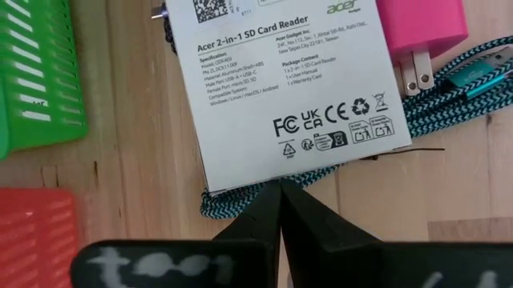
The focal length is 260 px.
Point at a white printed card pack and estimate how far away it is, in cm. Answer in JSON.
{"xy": [296, 80], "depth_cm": 9.8}
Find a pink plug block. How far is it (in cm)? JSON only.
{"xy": [425, 33], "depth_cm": 10.0}
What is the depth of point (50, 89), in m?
0.124
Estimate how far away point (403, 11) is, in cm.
9.9
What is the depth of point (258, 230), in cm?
6.4
